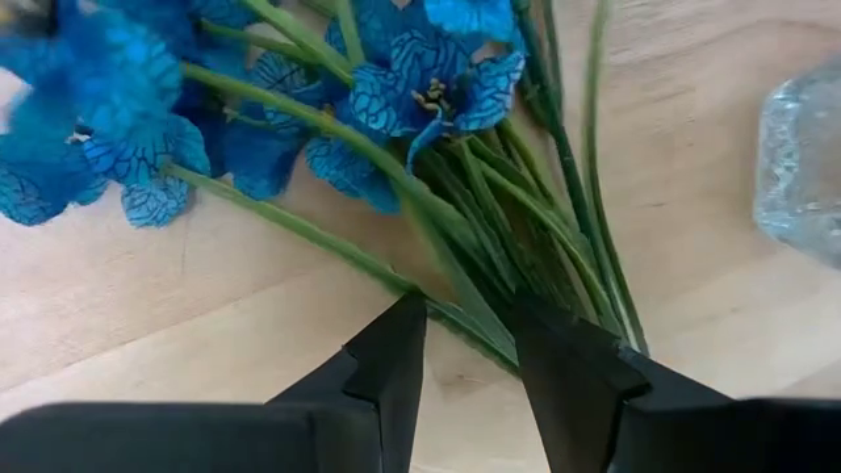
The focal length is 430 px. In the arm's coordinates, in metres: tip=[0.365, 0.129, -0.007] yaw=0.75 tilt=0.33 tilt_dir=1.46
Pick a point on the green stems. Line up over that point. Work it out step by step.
Green stems: at (568, 239)
Spot straight below the gripper: (463, 315)
Gap right in the picture ≈ 0.026 m
Gap up in the picture ≈ 0.019 m
Picture right, in the arm's axes = (cos(yaw), sin(yaw)) = (cos(0.75), sin(0.75)) = (0.732, 0.682)
Picture up, in the arm's axes = (-sin(yaw), cos(yaw)) = (-0.682, 0.732)
Move = gap right × picture right + gap up × picture up = 0.026 × (0.732, 0.682) + 0.019 × (-0.682, 0.732) = (0.006, 0.032) m
New position = tip + move = (0.365, 0.129) + (0.006, 0.032) = (0.371, 0.161) m
Length of the move = √(0.006² + 0.032²) = 0.033 m
Lined up to begin with (within 0.02 m)? 0.033 ≥ 0.02, so no
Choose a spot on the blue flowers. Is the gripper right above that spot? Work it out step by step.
Blue flowers: at (393, 99)
Spot straight below the gripper: (463, 315)
Gap right in the picture ≈ -0.019 m
Gap up in the picture ≈ 0.050 m
Picture right, in the arm's axes = (cos(yaw), sin(yaw)) = (cos(0.75), sin(0.75)) = (0.732, 0.682)
Picture up, in the arm's axes = (-sin(yaw), cos(yaw)) = (-0.682, 0.732)
Move = gap right × picture right + gap up × picture up = -0.019 × (0.732, 0.682) + 0.050 × (-0.682, 0.732) = (-0.048, 0.024) m
New position = tip + move = (0.365, 0.129) + (-0.048, 0.024) = (0.317, 0.153) m
Length of the move = √((-0.048)² + 0.024²) = 0.054 m
Lined up (within 0.02 m)? 0.054 ≥ 0.02, so no
